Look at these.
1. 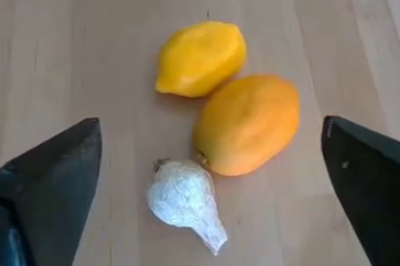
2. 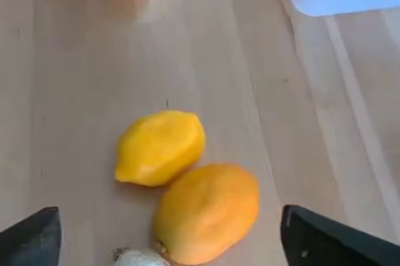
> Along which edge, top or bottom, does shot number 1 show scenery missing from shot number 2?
bottom
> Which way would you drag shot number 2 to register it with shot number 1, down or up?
up
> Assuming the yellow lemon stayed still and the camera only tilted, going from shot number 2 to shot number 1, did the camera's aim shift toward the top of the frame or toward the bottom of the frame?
toward the bottom of the frame
